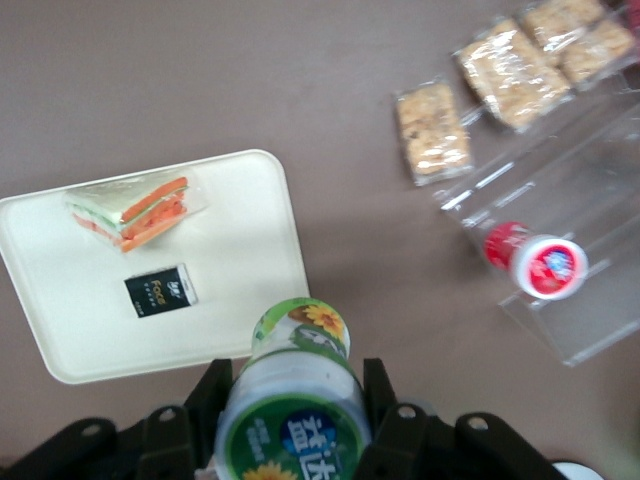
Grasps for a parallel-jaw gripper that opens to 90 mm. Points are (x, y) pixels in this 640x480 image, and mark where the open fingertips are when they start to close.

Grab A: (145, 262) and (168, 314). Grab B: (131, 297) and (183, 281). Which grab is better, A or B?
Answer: A

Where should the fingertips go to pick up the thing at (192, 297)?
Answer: [[154, 261], [173, 313]]

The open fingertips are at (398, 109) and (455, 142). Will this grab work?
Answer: No

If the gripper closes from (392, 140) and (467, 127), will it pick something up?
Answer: Yes

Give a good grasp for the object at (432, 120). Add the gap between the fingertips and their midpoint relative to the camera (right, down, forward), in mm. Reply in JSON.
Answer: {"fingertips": [[392, 139], [466, 123]], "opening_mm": 86, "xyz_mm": [121, -126, 441]}

